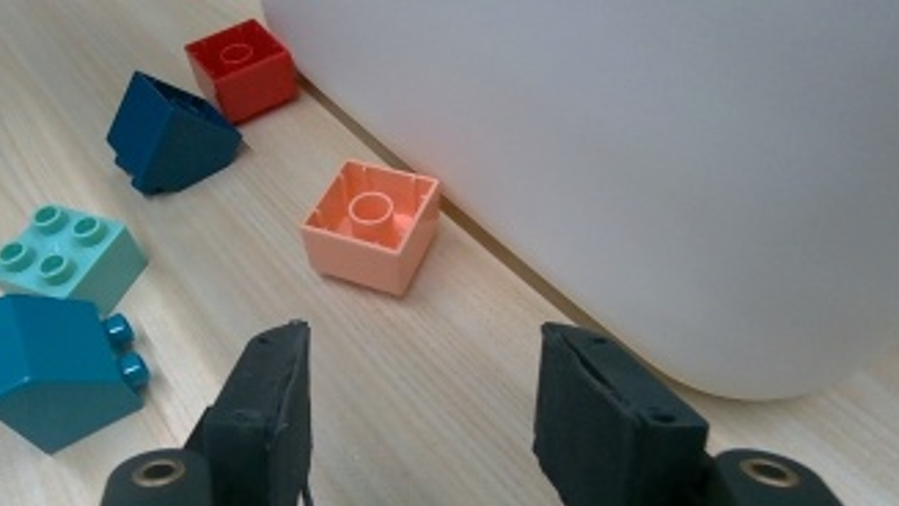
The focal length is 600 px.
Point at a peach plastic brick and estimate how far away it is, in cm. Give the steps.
Position in the image: (372, 226)
Opposite edges: (353, 282), (387, 169)
Span in the image = √((387 - 353)² + (282 - 169)²) = 118 px
Physical span ≈ 3.6 cm
Depth = focal length × physical span / span in the image = 600 × 3.6 / 118 = 18.3 cm
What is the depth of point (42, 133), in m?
0.25
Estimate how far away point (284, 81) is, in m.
0.23
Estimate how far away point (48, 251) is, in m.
0.18
